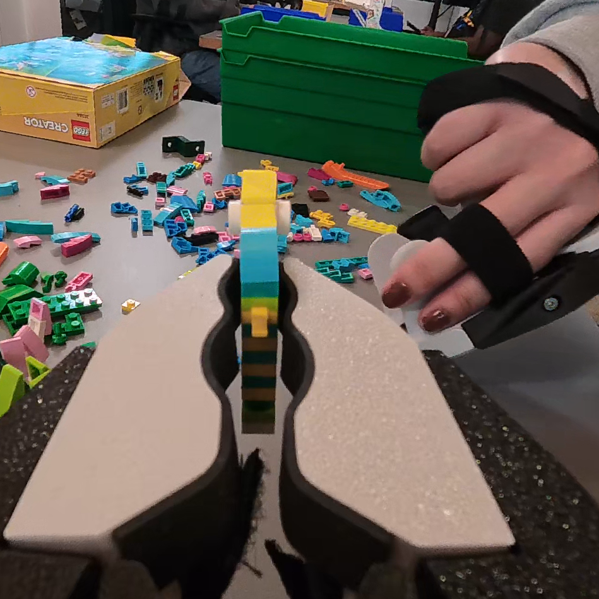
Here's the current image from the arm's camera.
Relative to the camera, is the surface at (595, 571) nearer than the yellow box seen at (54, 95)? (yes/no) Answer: Yes.
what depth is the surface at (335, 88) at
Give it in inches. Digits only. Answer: 21.1
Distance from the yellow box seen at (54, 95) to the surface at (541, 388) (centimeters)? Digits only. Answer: 50.2
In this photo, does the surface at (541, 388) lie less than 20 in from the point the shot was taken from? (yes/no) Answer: Yes.
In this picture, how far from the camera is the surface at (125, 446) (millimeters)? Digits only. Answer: 73
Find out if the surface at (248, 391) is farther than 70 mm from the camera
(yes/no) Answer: Yes.
